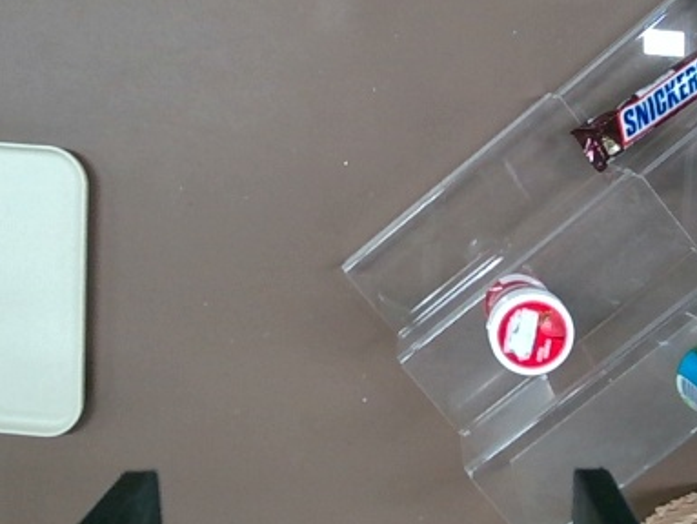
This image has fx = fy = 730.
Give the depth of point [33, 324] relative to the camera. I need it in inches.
Roughly 26.3 in from the viewpoint.
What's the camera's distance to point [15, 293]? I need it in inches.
Roughly 26.2 in.
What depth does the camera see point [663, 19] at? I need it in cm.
It's roughly 54.6 cm from the lens.
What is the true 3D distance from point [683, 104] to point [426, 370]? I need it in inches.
Close to 10.9 in.
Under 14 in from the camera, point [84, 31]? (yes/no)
no
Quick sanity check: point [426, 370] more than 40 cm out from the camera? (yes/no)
yes
